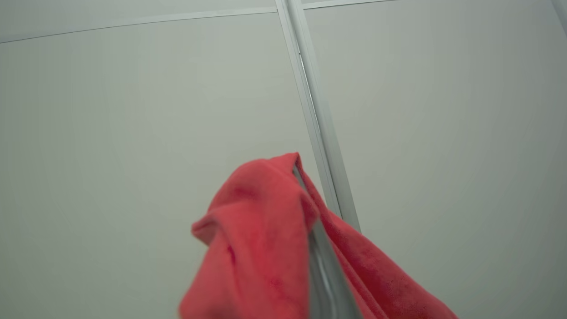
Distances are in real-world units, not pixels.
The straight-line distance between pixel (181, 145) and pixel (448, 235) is 643 millimeters.
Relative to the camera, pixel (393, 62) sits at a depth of 527 millimeters.
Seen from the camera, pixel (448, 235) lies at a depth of 508 millimeters.
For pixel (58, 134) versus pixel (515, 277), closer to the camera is pixel (58, 134).
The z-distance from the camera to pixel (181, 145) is 486 millimeters.
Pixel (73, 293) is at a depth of 447 millimeters.
